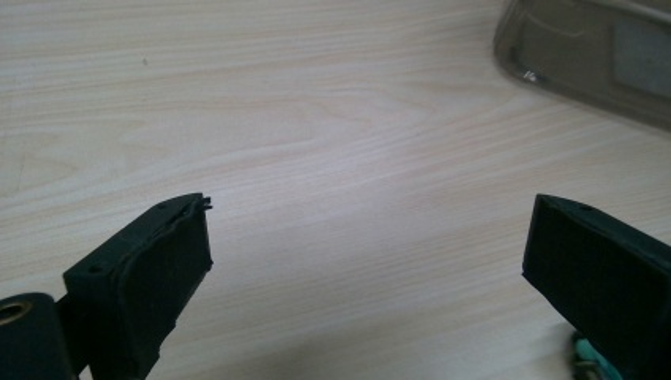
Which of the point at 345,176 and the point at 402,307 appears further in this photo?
the point at 345,176

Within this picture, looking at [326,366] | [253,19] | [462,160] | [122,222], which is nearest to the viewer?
[326,366]

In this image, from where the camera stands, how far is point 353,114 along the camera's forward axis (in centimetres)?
19.0

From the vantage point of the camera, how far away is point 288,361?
0.427ft

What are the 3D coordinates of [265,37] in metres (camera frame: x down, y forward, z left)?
(-0.096, 0.215, 0.044)

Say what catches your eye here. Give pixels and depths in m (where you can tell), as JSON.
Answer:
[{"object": "bin", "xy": [591, 54], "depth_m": 0.230}, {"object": "car", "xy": [591, 358]}]

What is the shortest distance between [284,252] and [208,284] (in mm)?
33

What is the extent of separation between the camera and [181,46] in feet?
0.676

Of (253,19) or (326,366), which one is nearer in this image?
(326,366)

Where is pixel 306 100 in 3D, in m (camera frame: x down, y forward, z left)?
(-0.050, 0.193, 0.017)

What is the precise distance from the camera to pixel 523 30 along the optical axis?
23.7 centimetres

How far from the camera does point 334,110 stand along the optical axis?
0.191 m

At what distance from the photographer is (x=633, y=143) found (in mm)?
197

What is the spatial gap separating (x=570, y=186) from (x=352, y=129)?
0.389ft

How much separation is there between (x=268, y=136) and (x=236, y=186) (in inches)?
1.27

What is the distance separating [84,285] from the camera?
58 mm

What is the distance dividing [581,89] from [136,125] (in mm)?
261

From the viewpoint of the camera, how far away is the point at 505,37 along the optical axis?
23.2 cm
